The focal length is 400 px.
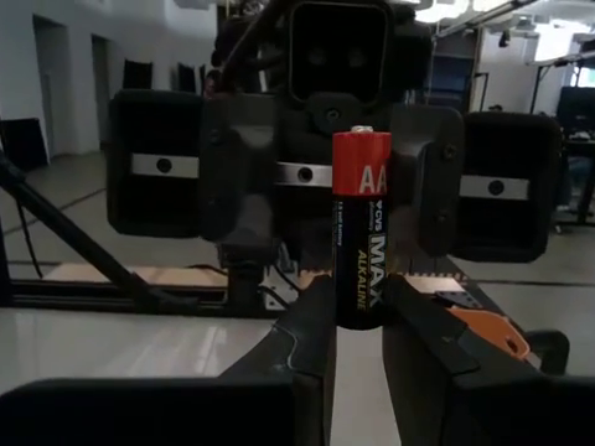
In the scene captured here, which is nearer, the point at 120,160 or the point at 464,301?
the point at 120,160

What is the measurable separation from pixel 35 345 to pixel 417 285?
59.6cm

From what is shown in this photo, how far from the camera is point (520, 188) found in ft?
0.542

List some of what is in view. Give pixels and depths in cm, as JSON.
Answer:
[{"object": "AA battery", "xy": [358, 223], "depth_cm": 10.3}]

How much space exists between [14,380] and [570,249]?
416.1 centimetres

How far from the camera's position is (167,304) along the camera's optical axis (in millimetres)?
607

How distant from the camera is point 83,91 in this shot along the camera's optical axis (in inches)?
223.09

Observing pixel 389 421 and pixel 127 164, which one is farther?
pixel 389 421

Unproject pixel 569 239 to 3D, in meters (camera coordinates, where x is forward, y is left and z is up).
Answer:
(3.810, -2.677, -0.165)

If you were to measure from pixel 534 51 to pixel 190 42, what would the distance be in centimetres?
450.6

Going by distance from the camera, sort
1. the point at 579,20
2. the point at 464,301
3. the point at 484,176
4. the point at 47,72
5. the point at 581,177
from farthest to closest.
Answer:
the point at 47,72, the point at 579,20, the point at 581,177, the point at 464,301, the point at 484,176

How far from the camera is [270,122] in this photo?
158mm

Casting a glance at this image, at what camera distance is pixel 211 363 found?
0.505 metres

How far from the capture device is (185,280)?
698mm

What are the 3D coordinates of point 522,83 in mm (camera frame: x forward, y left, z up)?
(5030, -2899, 1797)

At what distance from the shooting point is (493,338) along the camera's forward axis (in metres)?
0.522

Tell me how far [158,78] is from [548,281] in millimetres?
5348

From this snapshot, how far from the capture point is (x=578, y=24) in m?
4.767
